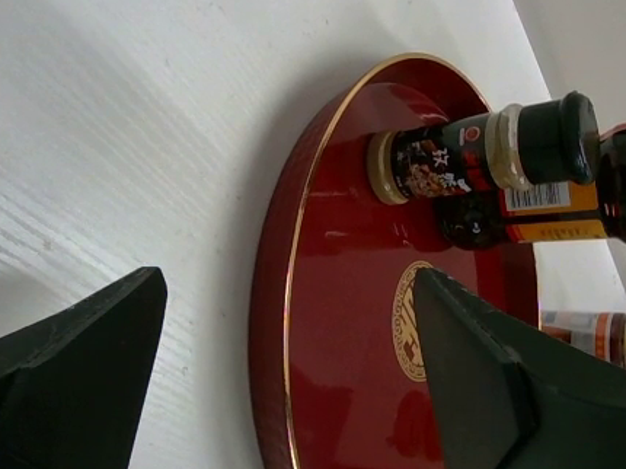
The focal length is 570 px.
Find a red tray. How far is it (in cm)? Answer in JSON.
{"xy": [339, 395], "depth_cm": 26.8}
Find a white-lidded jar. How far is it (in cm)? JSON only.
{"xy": [622, 340], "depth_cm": 43.9}
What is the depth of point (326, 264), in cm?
26.7
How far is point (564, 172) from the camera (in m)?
0.25
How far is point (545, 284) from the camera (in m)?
0.54
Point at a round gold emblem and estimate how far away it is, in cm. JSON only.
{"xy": [401, 318], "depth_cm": 31.7}
